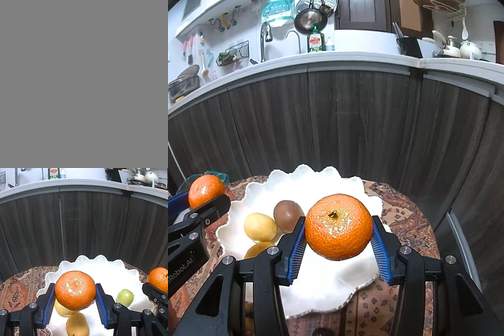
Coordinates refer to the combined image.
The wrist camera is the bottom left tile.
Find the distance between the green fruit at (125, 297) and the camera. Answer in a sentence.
The distance from the camera to the green fruit at (125, 297) is 0.232 m.
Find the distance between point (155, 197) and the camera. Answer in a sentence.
The distance from the camera to point (155, 197) is 0.379 m.
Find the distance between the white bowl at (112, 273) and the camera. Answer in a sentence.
The distance from the camera to the white bowl at (112, 273) is 0.322 m.
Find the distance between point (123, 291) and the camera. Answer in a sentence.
The distance from the camera to point (123, 291) is 0.247 m.
